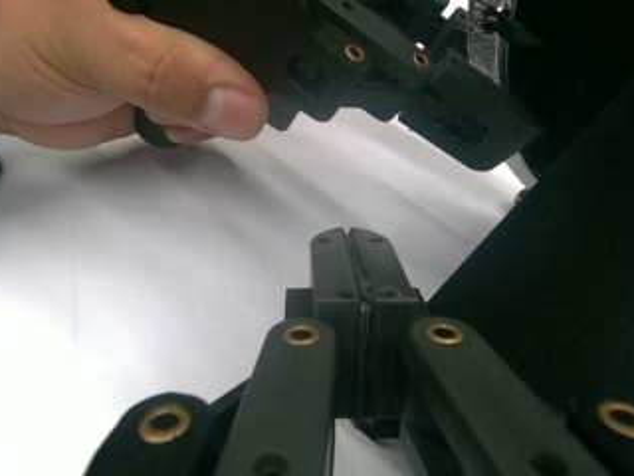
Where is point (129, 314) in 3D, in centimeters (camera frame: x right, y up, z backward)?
(-6.5, -2.6, -14.8)

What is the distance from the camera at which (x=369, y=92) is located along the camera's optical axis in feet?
0.446

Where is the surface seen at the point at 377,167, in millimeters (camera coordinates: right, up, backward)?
(28, 33, -202)

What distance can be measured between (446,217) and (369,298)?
0.113m

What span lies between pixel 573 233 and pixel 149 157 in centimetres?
17.9

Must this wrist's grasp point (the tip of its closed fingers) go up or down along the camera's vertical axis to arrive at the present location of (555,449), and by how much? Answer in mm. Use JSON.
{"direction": "down", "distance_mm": 17}

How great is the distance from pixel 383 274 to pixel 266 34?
80mm

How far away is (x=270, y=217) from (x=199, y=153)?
5.5 cm

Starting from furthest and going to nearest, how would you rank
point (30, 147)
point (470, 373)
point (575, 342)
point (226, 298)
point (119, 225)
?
point (30, 147) > point (119, 225) > point (226, 298) > point (575, 342) > point (470, 373)

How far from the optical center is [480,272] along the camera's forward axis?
94 mm

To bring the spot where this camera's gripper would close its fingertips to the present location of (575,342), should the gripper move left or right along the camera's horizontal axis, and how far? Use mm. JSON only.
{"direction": "right", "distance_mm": 44}

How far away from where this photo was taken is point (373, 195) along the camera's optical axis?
19.0 cm

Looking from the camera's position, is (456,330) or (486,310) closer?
(456,330)

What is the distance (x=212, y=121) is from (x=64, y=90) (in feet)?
0.166

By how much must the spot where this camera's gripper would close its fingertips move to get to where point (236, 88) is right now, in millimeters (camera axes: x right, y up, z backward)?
(-30, 50, -12)

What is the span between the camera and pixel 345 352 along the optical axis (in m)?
0.080

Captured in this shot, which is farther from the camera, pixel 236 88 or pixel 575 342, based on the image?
pixel 236 88

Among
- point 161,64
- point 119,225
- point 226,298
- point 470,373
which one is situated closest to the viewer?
point 470,373

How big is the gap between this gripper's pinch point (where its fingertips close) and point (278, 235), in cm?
6.6

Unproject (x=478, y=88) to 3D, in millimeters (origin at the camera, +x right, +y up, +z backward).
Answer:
(52, 48, -138)

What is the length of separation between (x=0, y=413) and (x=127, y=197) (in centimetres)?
9.2

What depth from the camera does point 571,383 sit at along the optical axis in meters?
0.086

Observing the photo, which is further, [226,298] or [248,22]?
[226,298]

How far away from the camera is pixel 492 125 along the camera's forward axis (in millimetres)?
144

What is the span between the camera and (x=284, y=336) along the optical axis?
0.230ft

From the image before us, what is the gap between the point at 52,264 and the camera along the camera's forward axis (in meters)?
0.160

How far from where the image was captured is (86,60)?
0.123 m
